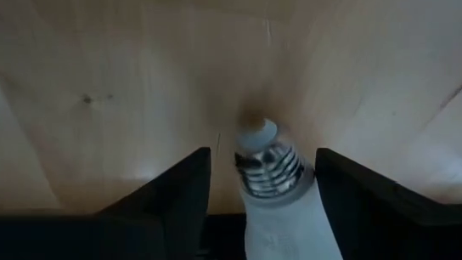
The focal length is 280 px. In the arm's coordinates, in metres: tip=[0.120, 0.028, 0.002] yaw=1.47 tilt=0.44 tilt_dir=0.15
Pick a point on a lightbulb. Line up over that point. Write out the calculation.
Lightbulb: at (279, 196)
Where the gripper would land: (264, 156)
Error right in the picture: about 0.004 m
Error up in the picture: about -0.009 m
Picture right, in the arm's axes = (cos(yaw), sin(yaw)) = (cos(1.47), sin(1.47)) = (0.101, 0.995)
Picture up, in the arm's axes = (-sin(yaw), cos(yaw)) = (-0.995, 0.101)
Move = error right * picture right + error up * picture up = 0.004 * (0.101, 0.995) + (-0.009) * (-0.995, 0.101) = (0.009, 0.003) m
Goal = tip + move = (0.120, 0.028) + (0.009, 0.003) = (0.129, 0.031) m
Length of the move = sqrt(0.009^2 + 0.003^2) = 0.009 m
Lined up already (within 0.02 m)? 0.009 < 0.02, so yes
